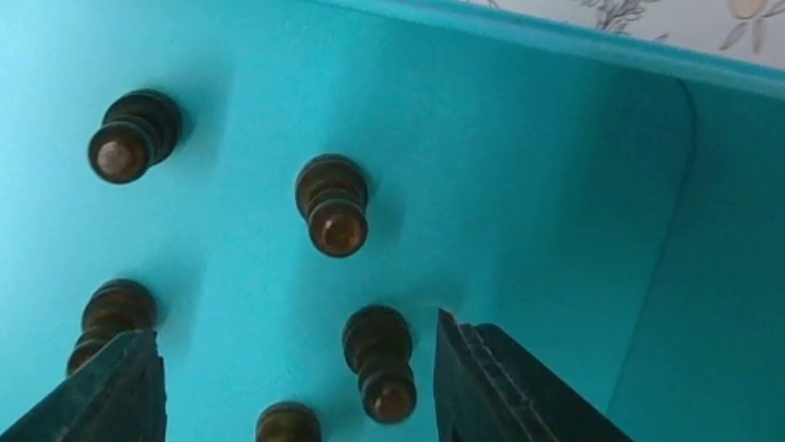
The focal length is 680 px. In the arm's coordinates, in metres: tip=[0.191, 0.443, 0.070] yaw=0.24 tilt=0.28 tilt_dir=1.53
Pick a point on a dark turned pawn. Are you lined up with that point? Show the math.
Dark turned pawn: at (379, 344)
Spot straight below the gripper: (297, 235)
Error right in the picture ~ 0.017 m
Error up in the picture ~ -0.021 m
Picture right, in the arm's axes = (cos(yaw), sin(yaw)) = (cos(0.24), sin(0.24)) = (0.971, 0.238)
Picture up, in the arm's axes = (-sin(yaw), cos(yaw)) = (-0.238, 0.971)
Move = error right * picture right + error up * picture up = 0.017 * (0.971, 0.238) + (-0.021) * (-0.238, 0.971) = (0.022, -0.016) m
New position = tip + move = (0.191, 0.443) + (0.022, -0.016) = (0.213, 0.427) m
Distance to move = sqrt(0.022**2 + (-0.016)**2) = 0.027 m
Lined up (within 0.02 m)? 0.027 >= 0.02, so no
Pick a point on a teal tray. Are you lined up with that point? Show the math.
Teal tray: at (648, 202)
Spot straight below the gripper: (297, 235)
Error right in the picture ~ 0.080 m
Error up in the picture ~ 0.005 m
Picture right, in the arm's axes = (cos(yaw), sin(yaw)) = (cos(0.24), sin(0.24)) = (0.971, 0.238)
Picture up, in the arm's axes = (-sin(yaw), cos(yaw)) = (-0.238, 0.971)
Move = error right * picture right + error up * picture up = 0.080 * (0.971, 0.238) + 0.005 * (-0.238, 0.971) = (0.076, 0.024) m
New position = tip + move = (0.191, 0.443) + (0.076, 0.024) = (0.267, 0.467) m
Distance to move = sqrt(0.076**2 + 0.024**2) = 0.080 m
Lined up (within 0.02 m)? 0.080 >= 0.02, so no
